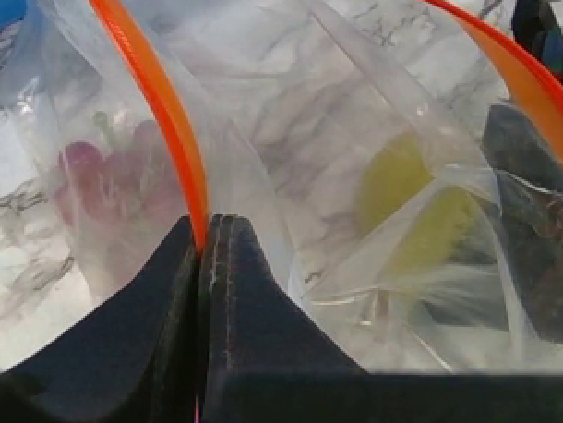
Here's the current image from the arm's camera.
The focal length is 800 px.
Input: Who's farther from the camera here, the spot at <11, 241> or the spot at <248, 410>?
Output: spot at <11, 241>
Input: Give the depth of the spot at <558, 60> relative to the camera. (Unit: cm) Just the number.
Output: 26.3
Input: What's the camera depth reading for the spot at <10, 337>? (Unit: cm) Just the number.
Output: 34.3
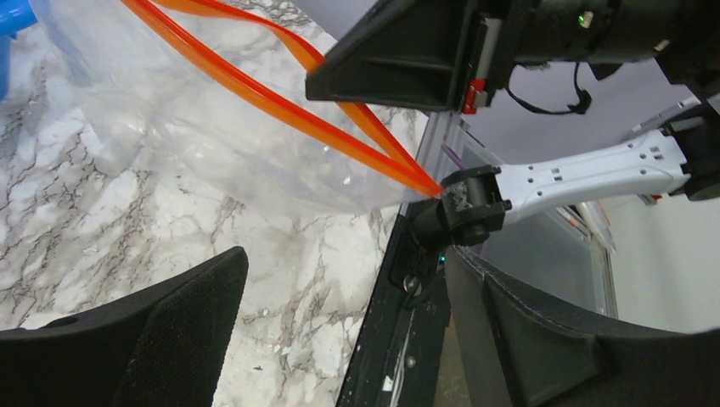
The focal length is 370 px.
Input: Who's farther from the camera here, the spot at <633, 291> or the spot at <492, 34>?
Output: spot at <633, 291>
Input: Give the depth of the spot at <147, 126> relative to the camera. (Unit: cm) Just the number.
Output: 38.7
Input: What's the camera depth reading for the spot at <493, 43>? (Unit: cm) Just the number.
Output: 18.0
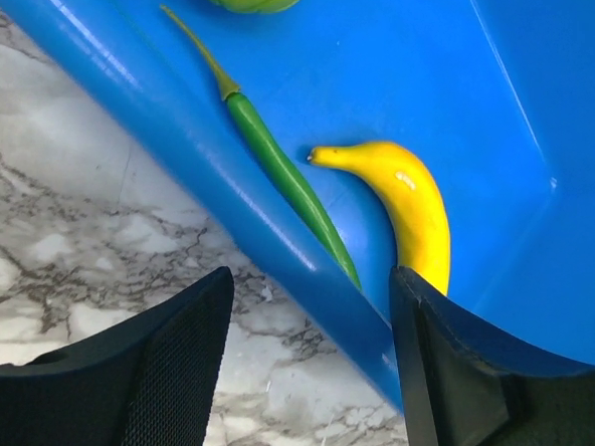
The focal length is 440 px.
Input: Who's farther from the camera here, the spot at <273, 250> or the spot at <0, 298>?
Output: spot at <0, 298>
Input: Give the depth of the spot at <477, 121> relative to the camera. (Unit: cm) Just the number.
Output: 32.8
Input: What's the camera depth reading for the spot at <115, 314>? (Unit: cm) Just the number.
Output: 21.9
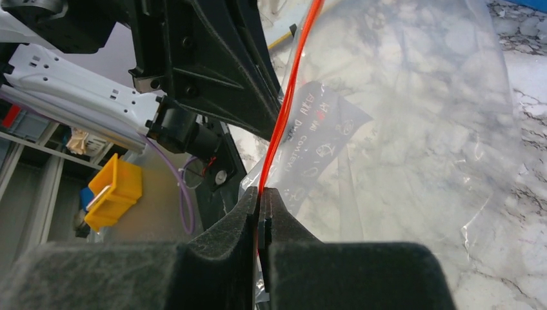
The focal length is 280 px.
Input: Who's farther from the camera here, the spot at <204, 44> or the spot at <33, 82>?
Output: spot at <33, 82>
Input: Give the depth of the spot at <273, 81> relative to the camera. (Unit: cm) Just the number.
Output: 15.6
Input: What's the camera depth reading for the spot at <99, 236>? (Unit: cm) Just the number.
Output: 78.8
